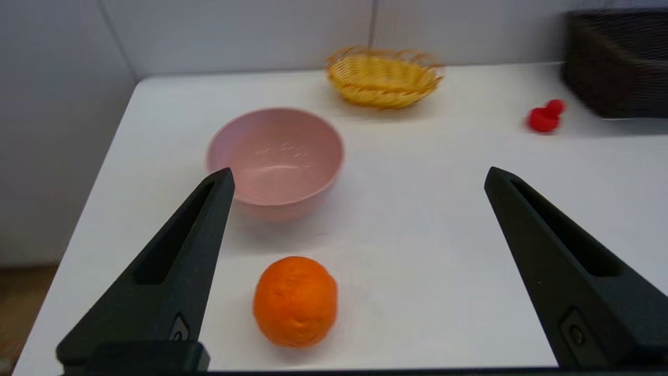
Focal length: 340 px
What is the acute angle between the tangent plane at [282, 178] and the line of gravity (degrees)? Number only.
83
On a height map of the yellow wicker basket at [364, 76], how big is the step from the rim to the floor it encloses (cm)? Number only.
3.4
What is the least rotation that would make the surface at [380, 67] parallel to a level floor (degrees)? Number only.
49
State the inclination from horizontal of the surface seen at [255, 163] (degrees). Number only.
29
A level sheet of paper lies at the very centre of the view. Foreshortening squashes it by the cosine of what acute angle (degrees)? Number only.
40
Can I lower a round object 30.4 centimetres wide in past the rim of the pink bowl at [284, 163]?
no
